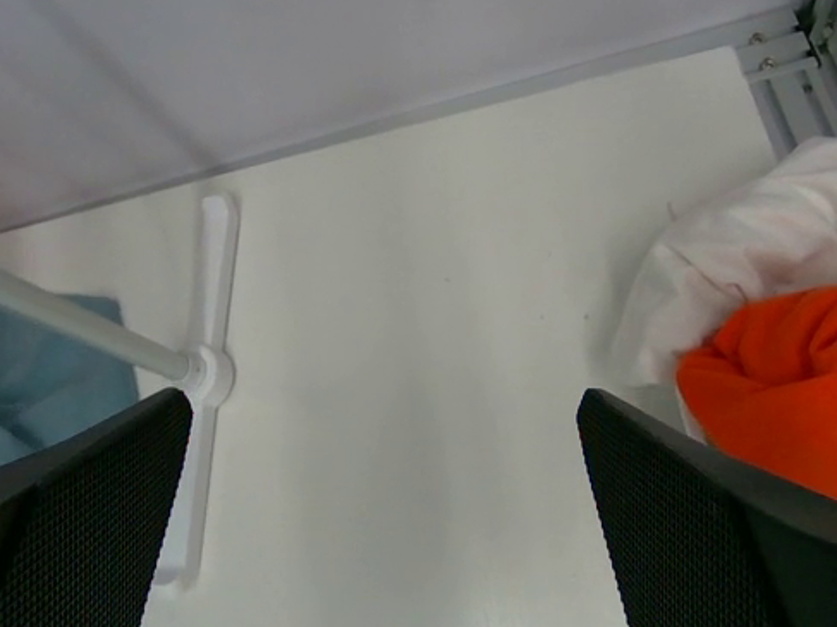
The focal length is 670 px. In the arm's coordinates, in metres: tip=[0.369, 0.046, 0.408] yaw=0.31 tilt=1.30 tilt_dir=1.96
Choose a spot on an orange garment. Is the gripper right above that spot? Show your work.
Orange garment: pixel (813, 383)
Going straight down, the gripper lands at: (542, 532)
Offset right in the image: about 0.150 m
Offset up in the image: about 0.052 m
Image right, in the arm's axes = (cos(yaw), sin(yaw)) = (cos(0.31), sin(0.31)) = (0.952, 0.305)
Image up, in the arm's axes = (-sin(yaw), cos(yaw)) = (-0.305, 0.952)
Move = offset right * image right + offset up * image up = 0.150 * (0.952, 0.305) + 0.052 * (-0.305, 0.952) = (0.127, 0.095) m
Goal = tip + move = (0.369, 0.046) + (0.127, 0.095) = (0.496, 0.141) m
Length of the move = sqrt(0.127^2 + 0.095^2) = 0.159 m
Lined up (within 0.02 m)? 0.159 >= 0.02, so no
